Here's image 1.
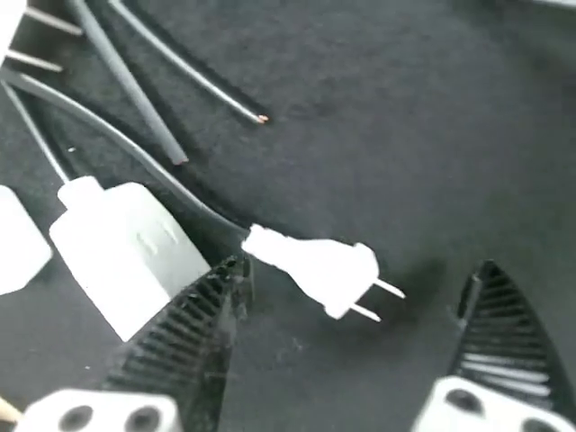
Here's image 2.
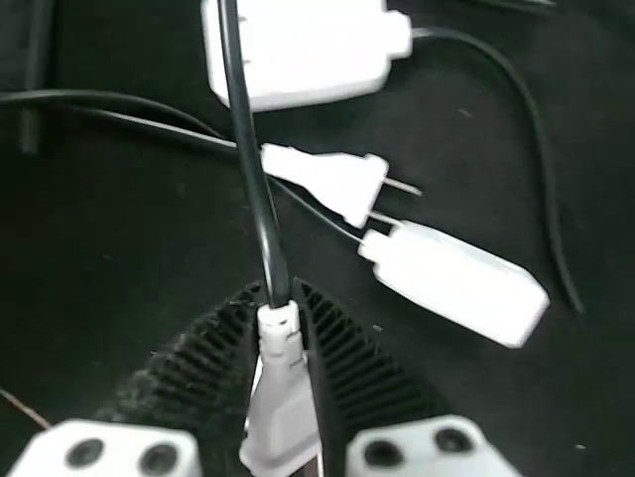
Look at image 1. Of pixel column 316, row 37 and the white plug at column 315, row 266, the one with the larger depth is the white plug at column 315, row 266.
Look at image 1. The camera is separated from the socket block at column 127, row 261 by 4.5 inches.
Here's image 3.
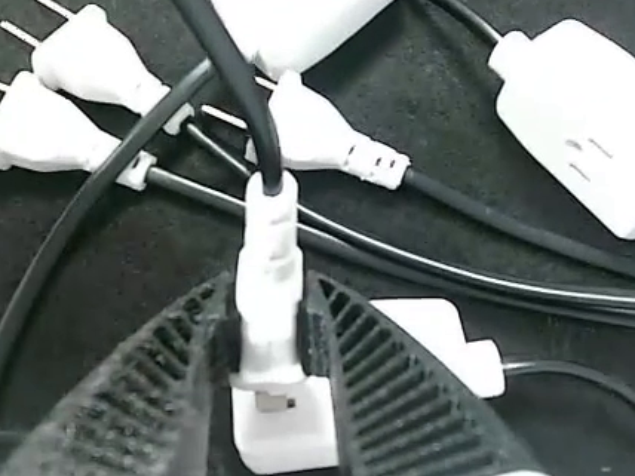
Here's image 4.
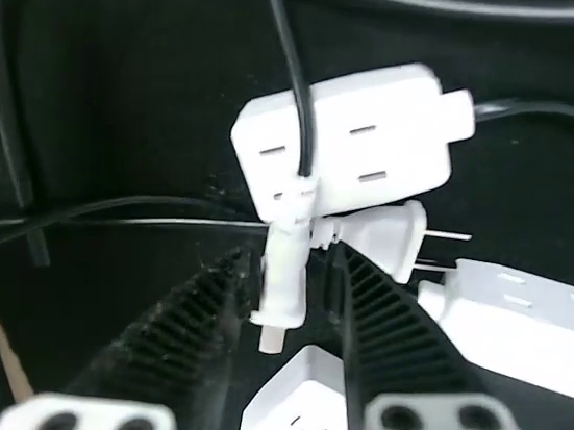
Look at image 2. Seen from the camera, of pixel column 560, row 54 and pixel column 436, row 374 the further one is pixel column 436, row 374.
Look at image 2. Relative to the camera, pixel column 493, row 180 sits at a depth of 6.2 inches.
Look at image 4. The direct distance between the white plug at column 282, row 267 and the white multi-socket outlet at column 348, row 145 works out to 1.4 inches.
